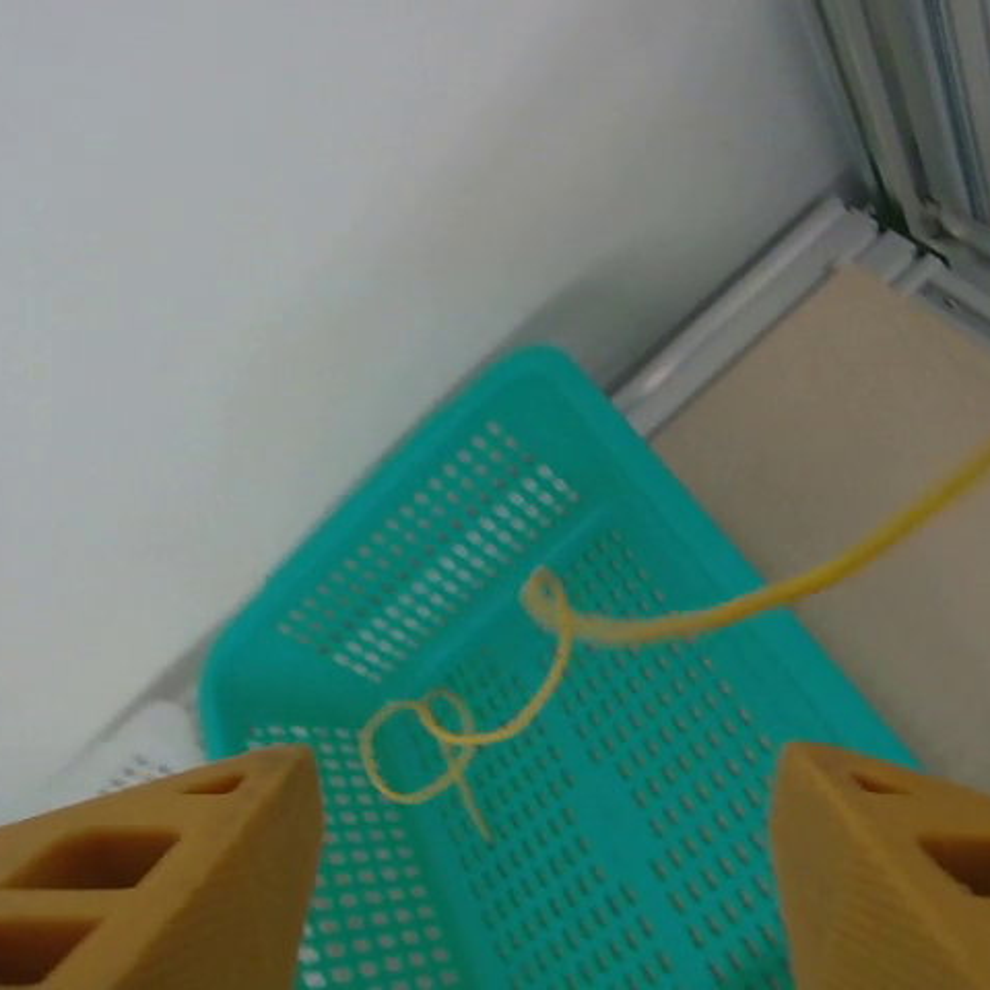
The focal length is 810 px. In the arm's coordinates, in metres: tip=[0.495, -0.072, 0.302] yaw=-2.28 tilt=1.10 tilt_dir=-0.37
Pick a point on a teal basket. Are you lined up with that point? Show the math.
Teal basket: at (621, 875)
Going straight down, the gripper lands at: (967, 913)
Error right in the picture ≈ -0.140 m
Error up in the picture ≈ 0.018 m
Picture right, in the arm's axes = (cos(yaw), sin(yaw)) = (cos(-2.28), sin(-2.28)) = (-0.651, -0.759)
Picture up, in the arm's axes = (-sin(yaw), cos(yaw)) = (0.759, -0.651)
Move = error right × picture right + error up × picture up = -0.140 × (-0.651, -0.759) + 0.018 × (0.759, -0.651) = (0.105, 0.095) m
New position = tip + move = (0.495, -0.072) + (0.105, 0.095) = (0.600, 0.023) m
Length of the move = √(0.105² + 0.095²) = 0.142 m
Lined up (within 0.02 m)? 0.142 ≥ 0.02, so no
